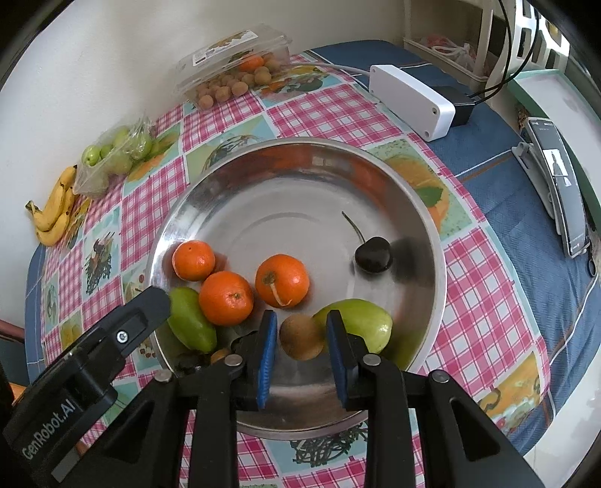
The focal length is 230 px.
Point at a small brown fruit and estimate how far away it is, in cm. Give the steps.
Location: (301, 338)
Opposite edges: (283, 349), (318, 325)
Span in pixels = sqrt((318 - 283)^2 + (349 - 325)^2) = 42 px
True span: about 2.3 cm
Distance from the camera = focal length * true span / span in pixels = 230 * 2.3 / 42 = 12.6 cm
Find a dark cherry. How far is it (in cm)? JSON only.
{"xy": [374, 253], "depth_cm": 14.9}
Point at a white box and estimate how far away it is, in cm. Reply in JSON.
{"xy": [409, 100], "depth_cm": 17.8}
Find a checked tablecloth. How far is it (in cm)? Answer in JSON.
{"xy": [319, 109], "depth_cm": 23.3}
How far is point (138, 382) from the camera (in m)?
0.170
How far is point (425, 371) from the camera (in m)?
0.132
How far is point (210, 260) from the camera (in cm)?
17.6
